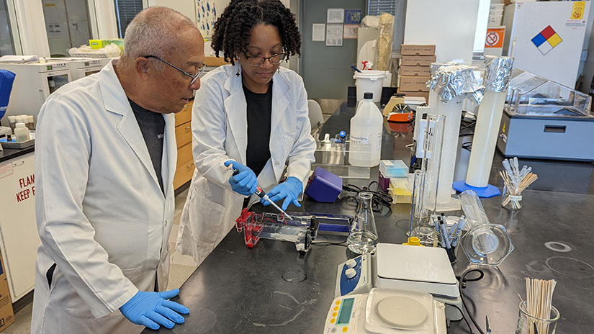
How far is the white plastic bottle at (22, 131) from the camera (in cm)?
214.3
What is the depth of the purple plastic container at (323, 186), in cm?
155.4
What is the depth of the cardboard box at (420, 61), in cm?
355.7
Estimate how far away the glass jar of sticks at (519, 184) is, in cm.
150.5
